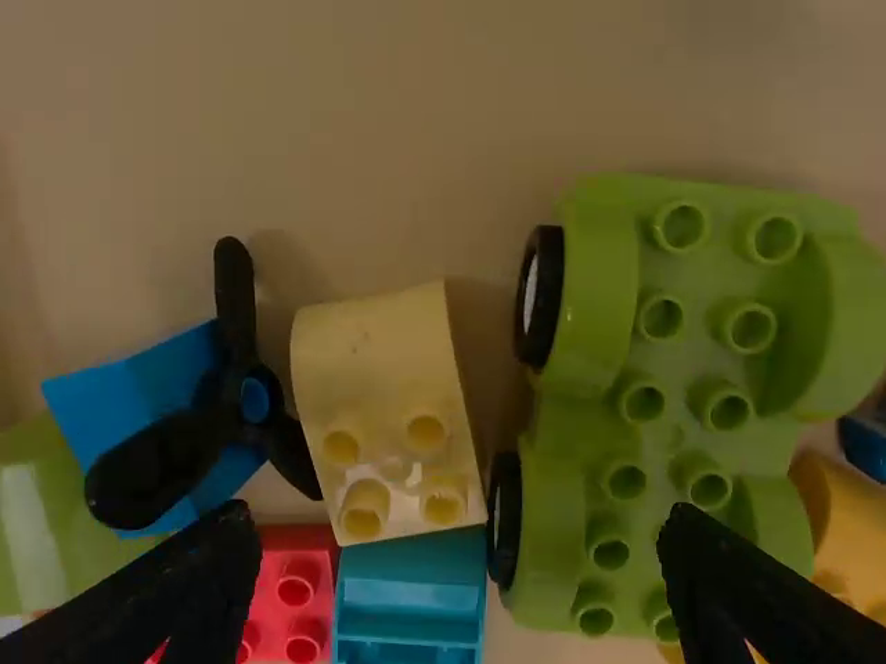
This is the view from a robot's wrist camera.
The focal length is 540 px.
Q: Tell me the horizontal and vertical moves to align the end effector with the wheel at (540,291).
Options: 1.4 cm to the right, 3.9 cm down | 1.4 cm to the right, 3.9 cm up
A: 1.4 cm to the right, 3.9 cm up
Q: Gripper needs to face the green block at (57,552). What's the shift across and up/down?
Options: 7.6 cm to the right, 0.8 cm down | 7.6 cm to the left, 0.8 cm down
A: 7.6 cm to the left, 0.8 cm down
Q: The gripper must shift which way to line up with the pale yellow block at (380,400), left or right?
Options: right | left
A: left
